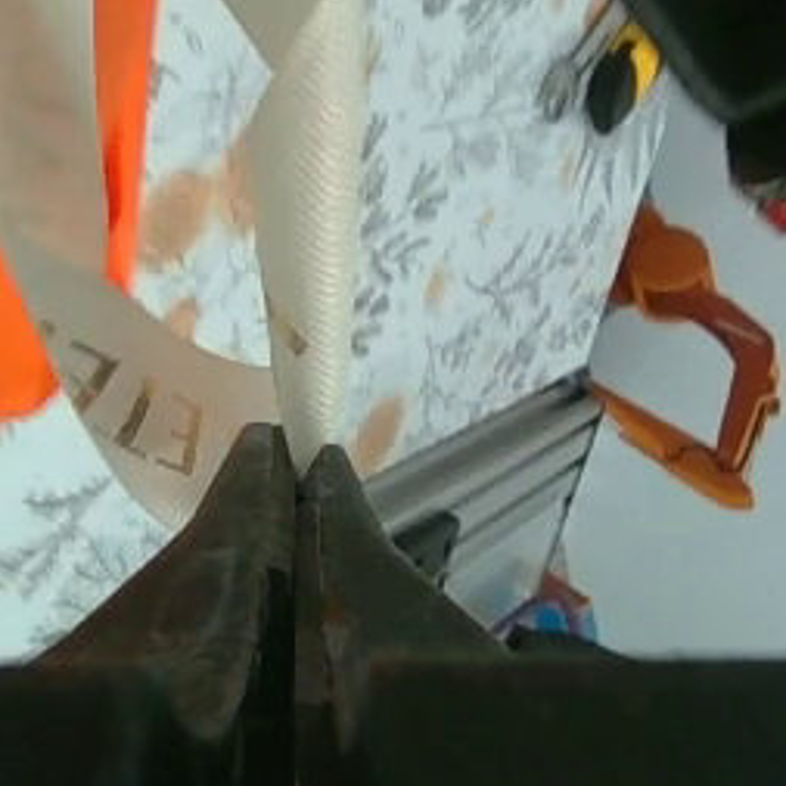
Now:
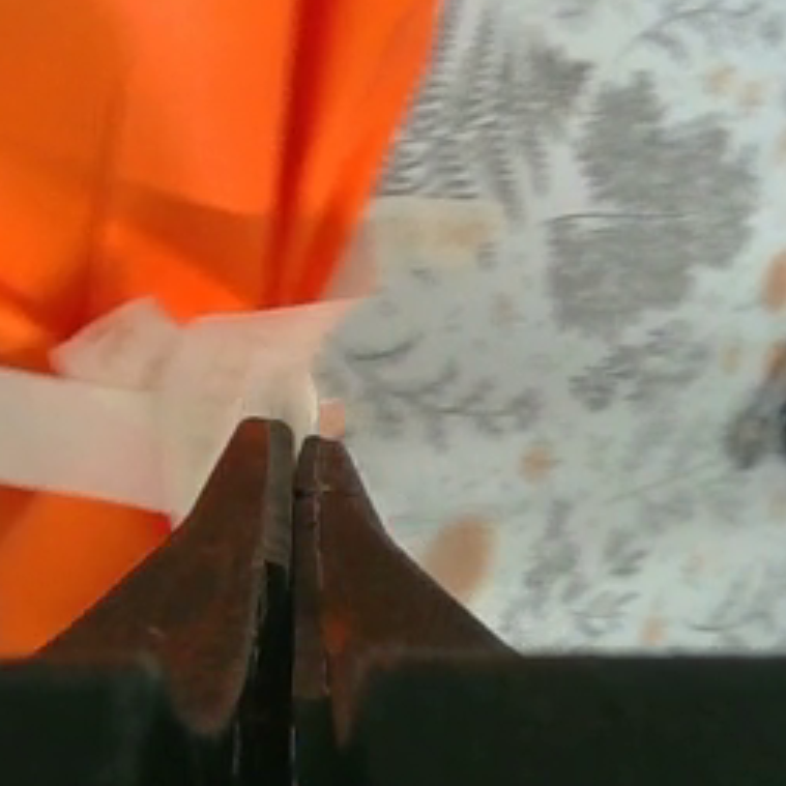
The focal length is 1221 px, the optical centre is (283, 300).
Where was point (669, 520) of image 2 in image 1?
[472, 163]
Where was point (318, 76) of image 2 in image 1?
out of view
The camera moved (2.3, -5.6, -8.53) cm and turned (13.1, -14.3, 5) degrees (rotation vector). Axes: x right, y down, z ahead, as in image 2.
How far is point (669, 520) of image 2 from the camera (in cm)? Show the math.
Match in image 1: (472, 163)
Lens distortion: small
With the camera's turn undone = (472, 163) rotated by (-13.1, 14.3, -5) degrees = (803, 413)
Disparity in x = 803 - 669 = 134 px
Pixels from centre = 803 - 283 = 520 px
Depth = (focal length * move right - pixels from centre * move ahead) / disparity = (1221 * 2.3 - 520 * (-8.53)) / 134 = (2808.3 - (-4435.6)) / 134 = 7243.9 / 134 = 54.1 cm
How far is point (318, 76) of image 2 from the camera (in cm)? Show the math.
Match in image 1: out of view, so can't triangulate
Depth by eye ≈ 27.7 cm
